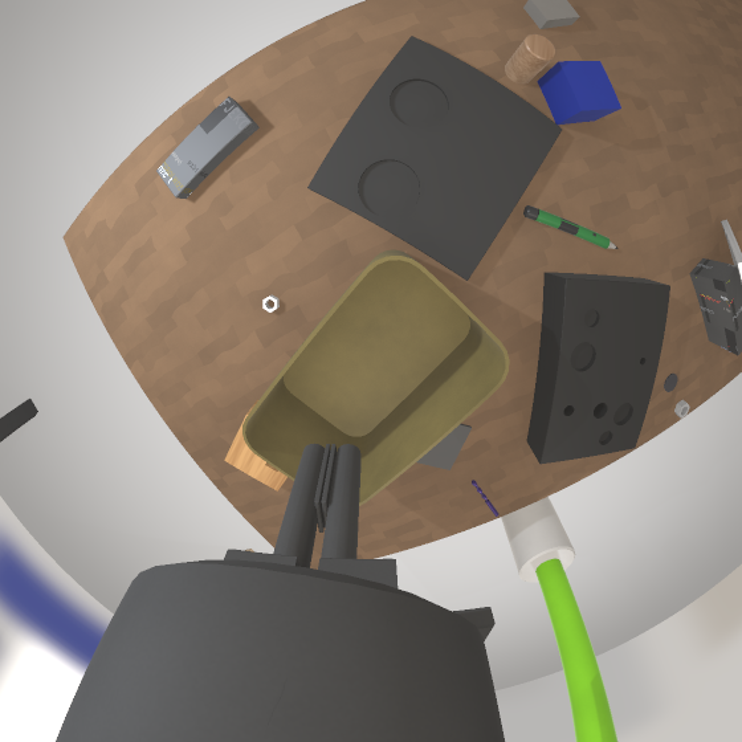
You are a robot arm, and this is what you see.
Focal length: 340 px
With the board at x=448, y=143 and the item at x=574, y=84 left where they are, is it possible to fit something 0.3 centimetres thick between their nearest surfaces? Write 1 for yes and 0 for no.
1
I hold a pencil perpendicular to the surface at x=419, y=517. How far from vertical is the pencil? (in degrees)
~0°
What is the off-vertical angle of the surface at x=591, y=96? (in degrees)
~90°
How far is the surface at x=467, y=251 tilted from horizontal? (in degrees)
~0°
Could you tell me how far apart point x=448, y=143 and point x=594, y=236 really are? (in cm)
~14.7 centimetres
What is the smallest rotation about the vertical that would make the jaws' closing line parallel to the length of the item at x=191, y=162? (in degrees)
~36°
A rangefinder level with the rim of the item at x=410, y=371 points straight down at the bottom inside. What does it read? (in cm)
~9.5 centimetres
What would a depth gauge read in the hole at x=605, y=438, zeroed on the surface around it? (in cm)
~0.6 centimetres
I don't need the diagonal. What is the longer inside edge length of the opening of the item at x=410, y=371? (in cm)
~16.2 centimetres
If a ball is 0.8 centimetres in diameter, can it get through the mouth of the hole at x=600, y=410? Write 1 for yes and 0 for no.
1
